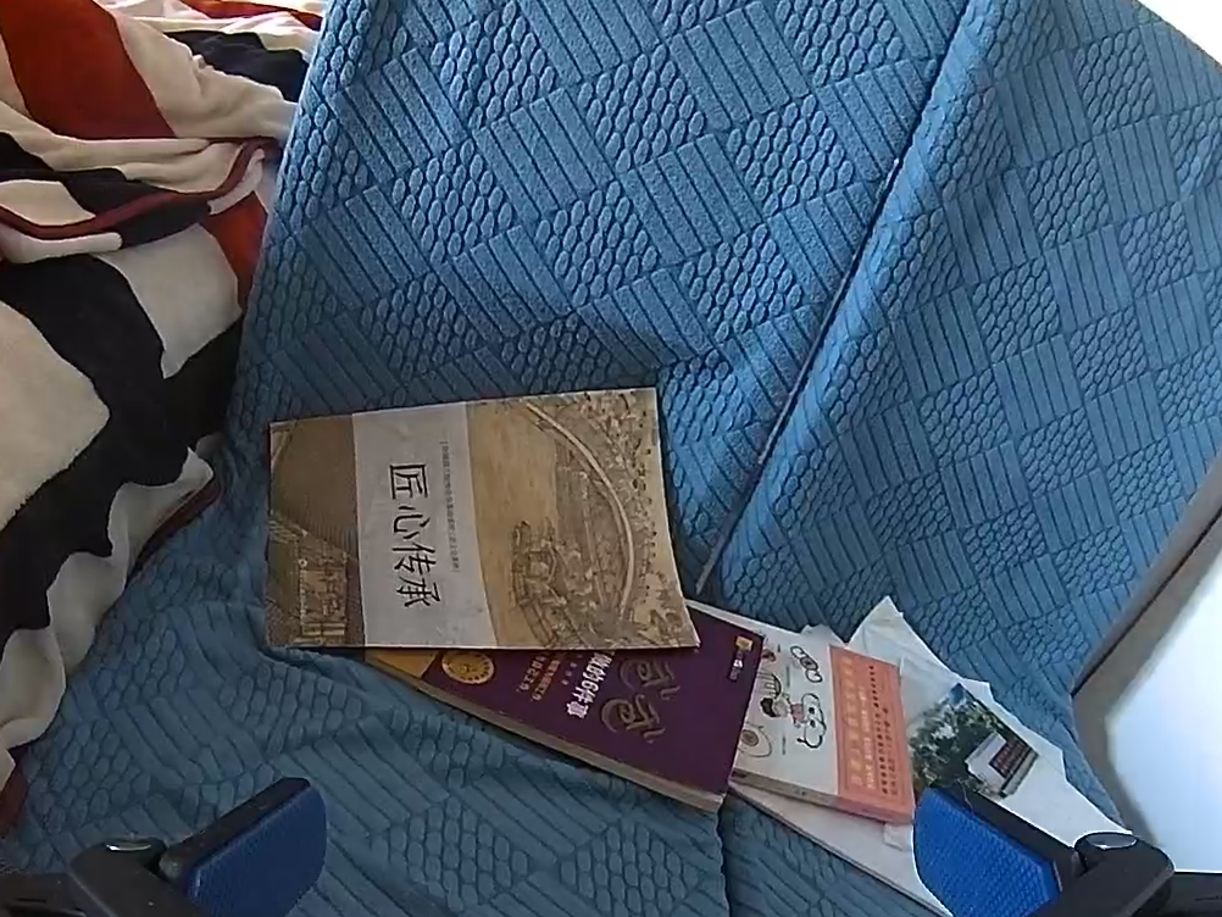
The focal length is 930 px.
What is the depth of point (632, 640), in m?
0.583
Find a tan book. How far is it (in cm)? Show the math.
Location: (456, 526)
Edges: (268, 533), (668, 518)
Size in pixels = √((668 − 268)² + (533 − 518)²) = 400 px
True size ≈ 26.3 cm
Distance from the camera = focal length × true size ÷ size in pixels = 930 × 26.3 ÷ 400 = 61.1 cm
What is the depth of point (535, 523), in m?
0.602
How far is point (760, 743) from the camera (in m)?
0.575
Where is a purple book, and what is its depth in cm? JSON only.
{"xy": [660, 718], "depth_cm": 55.2}
